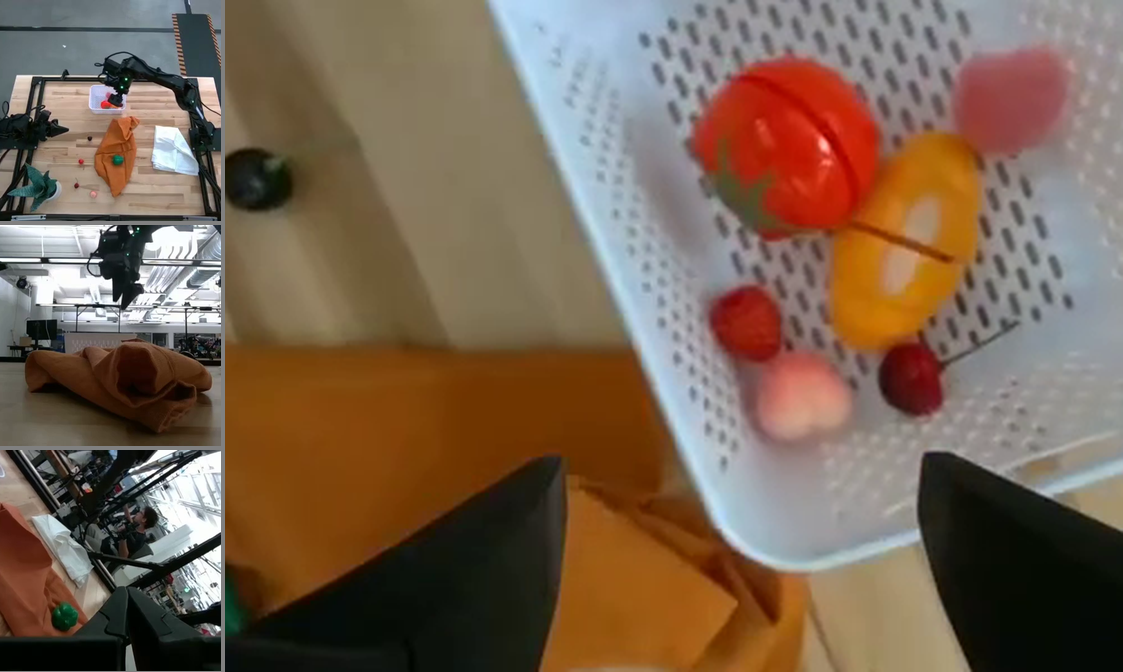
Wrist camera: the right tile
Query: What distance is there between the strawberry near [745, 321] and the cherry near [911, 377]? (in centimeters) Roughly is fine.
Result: Estimated: 6 centimeters.
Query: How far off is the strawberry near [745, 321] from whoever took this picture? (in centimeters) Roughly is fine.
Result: About 25 centimeters.
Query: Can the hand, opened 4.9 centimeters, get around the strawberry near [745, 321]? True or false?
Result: True.
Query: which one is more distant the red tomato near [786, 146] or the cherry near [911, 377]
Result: It would be the cherry.
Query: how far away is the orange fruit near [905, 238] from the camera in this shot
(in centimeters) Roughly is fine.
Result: Its depth is about 22 centimeters.
